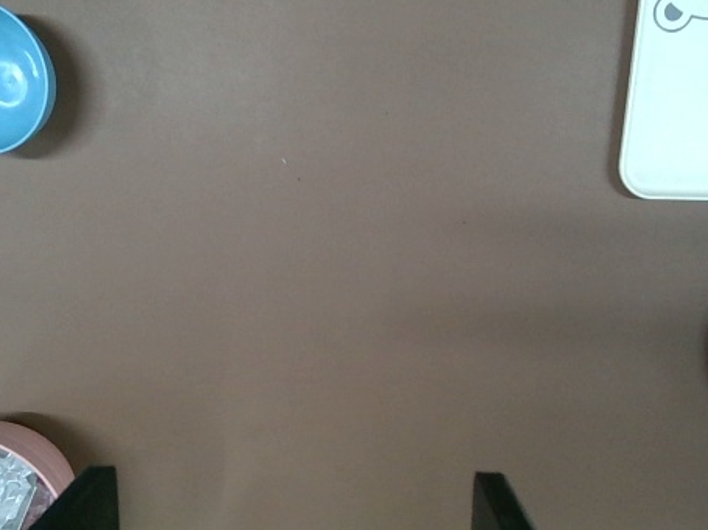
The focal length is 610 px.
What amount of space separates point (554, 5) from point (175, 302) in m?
0.468

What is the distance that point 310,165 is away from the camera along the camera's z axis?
59.4cm

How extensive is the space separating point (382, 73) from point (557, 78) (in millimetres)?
166

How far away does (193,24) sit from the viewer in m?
0.566

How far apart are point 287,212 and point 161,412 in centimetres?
26.2

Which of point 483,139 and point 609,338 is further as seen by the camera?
point 609,338

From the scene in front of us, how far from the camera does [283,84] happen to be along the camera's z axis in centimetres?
57.7

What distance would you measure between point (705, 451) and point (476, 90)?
462mm

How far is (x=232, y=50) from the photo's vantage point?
570 millimetres

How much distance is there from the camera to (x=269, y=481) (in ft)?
2.185

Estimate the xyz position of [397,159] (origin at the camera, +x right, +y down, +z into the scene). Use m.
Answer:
(0.042, -0.103, 0.593)

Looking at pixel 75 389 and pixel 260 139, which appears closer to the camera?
pixel 260 139

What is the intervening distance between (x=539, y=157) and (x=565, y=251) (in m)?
0.098

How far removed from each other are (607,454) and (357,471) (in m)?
0.274

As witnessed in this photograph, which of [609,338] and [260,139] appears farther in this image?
[609,338]

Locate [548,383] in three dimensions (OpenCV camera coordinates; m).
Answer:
(0.205, 0.125, 0.642)

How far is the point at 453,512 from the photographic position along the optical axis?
674 millimetres

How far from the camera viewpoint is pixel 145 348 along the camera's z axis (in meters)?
0.634

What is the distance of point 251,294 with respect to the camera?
24.46 inches

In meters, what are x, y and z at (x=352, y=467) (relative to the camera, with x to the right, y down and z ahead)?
(-0.002, 0.223, 0.662)

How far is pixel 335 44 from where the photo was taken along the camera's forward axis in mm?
570
